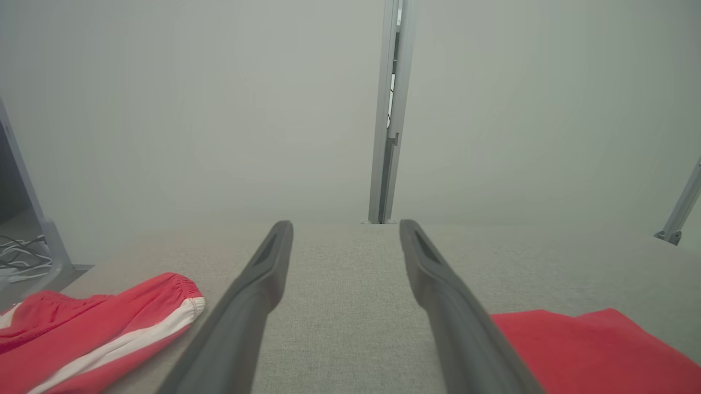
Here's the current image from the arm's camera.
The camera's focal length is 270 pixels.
camera to the spot at column 208, row 363 distance pls
A rough figure will do.

The distance from the camera to the spot at column 208, row 363 comes out to 5 centimeters.

Work out how much farther the spot at column 336, row 176 lies from the camera than the spot at column 107, row 364 does. A rough figure will do.

From the camera, the spot at column 336, row 176 is more distant than the spot at column 107, row 364 by 54 centimeters.

Next: the spot at column 320, row 242 or the spot at column 363, row 372, which is closer to the camera?

Checking the spot at column 320, row 242 against the spot at column 363, row 372, the one with less depth is the spot at column 363, row 372.

What depth does the camera see the spot at column 67, row 370 at? A rough figure will do.

Along the camera's viewing axis, the spot at column 67, row 370 is 18 centimeters out.

What's the depth to the spot at column 402, row 102? A rough figure will do.

The camera sees the spot at column 402, row 102 at a depth of 67 centimeters.

What is the direct line distance between the spot at column 208, row 363 and the spot at column 107, row 364? A rough figure will do.

The real-world distance between the spot at column 208, row 363 and the spot at column 107, row 364 is approximately 23 centimeters.

